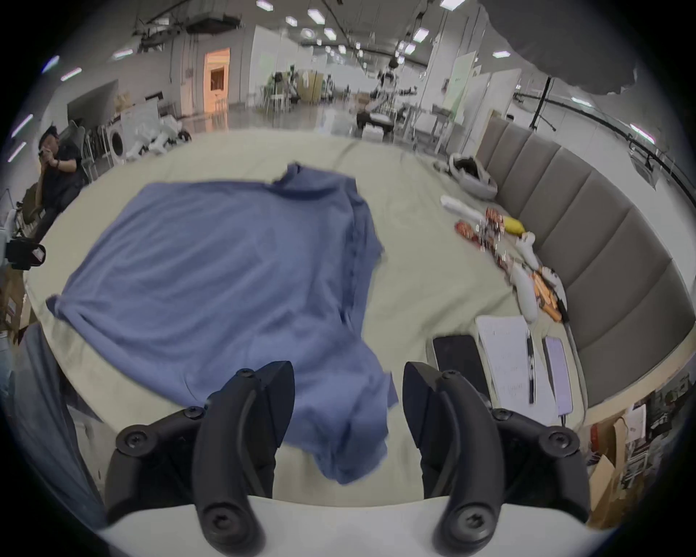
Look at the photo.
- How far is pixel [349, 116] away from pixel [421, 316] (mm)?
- 5573 mm
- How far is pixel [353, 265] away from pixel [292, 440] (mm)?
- 241 mm
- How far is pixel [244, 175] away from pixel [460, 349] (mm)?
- 587 mm
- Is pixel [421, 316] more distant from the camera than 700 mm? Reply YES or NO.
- NO
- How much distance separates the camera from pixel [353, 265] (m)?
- 0.307 m
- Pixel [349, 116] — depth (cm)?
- 407.9 cm
